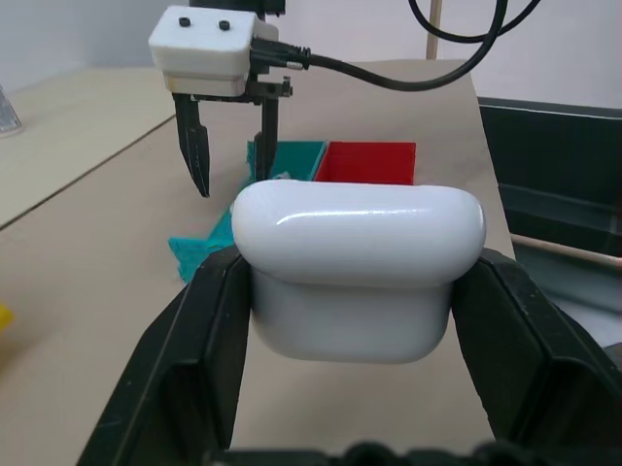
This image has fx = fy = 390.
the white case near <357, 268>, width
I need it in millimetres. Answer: 42 mm
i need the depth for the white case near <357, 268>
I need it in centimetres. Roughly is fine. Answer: 7 cm
